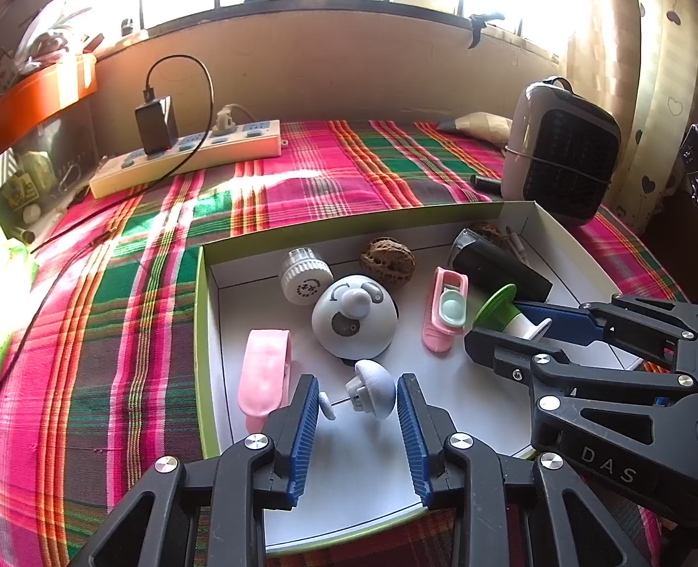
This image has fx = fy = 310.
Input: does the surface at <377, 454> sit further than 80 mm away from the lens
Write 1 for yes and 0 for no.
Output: 1
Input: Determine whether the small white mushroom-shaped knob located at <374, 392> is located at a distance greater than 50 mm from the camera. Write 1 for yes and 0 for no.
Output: 1
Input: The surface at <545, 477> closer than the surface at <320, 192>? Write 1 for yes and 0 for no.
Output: 1
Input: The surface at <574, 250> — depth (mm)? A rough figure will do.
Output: 176 mm
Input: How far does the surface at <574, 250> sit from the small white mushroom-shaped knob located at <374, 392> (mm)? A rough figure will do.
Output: 182 mm
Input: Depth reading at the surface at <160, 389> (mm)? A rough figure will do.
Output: 127 mm
